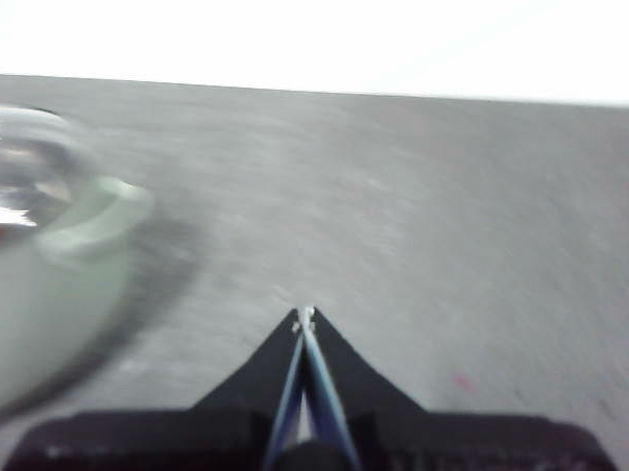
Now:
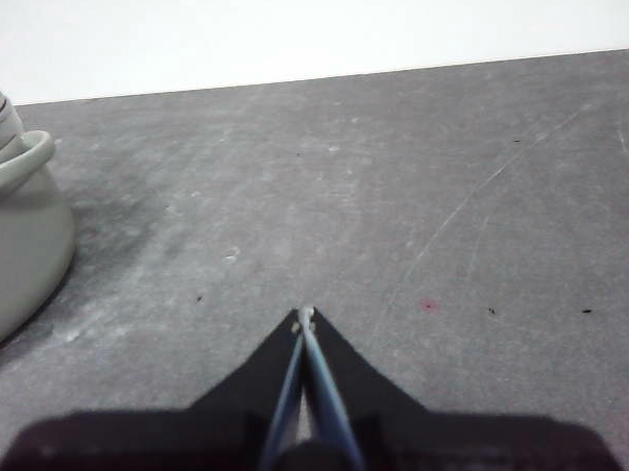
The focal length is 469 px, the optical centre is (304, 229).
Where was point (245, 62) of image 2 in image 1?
[295, 70]
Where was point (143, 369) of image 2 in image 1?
hidden
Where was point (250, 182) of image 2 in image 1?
[296, 215]
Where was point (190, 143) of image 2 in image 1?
[237, 156]
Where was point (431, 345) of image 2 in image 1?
hidden
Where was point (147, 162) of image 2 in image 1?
[196, 172]
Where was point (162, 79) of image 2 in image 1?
[211, 74]
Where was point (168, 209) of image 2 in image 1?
[217, 234]
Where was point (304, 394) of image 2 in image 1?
on the gripper
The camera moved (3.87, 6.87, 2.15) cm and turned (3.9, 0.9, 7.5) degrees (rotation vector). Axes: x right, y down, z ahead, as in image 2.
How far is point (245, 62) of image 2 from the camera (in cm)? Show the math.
Same point in image 1: (295, 70)
Lens distortion: small
Corrected for the turn = (295, 70) rotated by (-3.9, -0.9, -7.5) degrees = (270, 108)
Shift in y = 108 - 62 = 46 px
Pixels from centre = 108 - 229 = -121 px
Depth = (focal length · move down - pixels from centre · move ahead) / shift = (469 · 6.87 - (-121) · 2.15) / 46 = (3222.03 - (-260.15)) / 46 = 3482.18 / 46 = 75.7 cm
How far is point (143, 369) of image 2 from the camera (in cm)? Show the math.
Same point in image 1: hidden, so can't triangulate
Depth ≈ 28.9 cm
